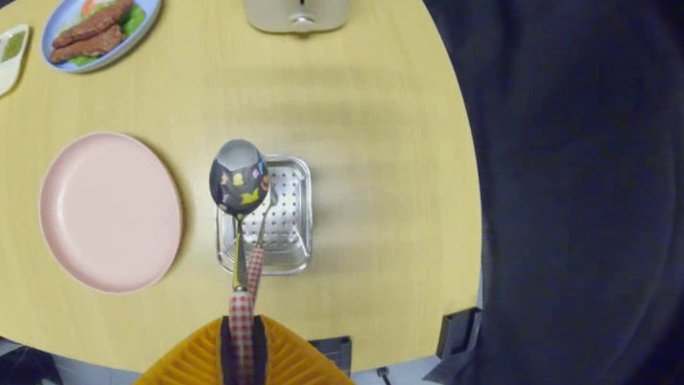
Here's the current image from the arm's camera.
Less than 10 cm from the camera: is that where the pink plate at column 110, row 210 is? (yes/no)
no
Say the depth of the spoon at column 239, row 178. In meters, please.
Roughly 0.158 m from the viewpoint.
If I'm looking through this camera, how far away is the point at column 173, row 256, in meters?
I'd say 0.274 m.
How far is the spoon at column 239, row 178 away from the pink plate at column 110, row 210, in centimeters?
About 23.3 cm apart.
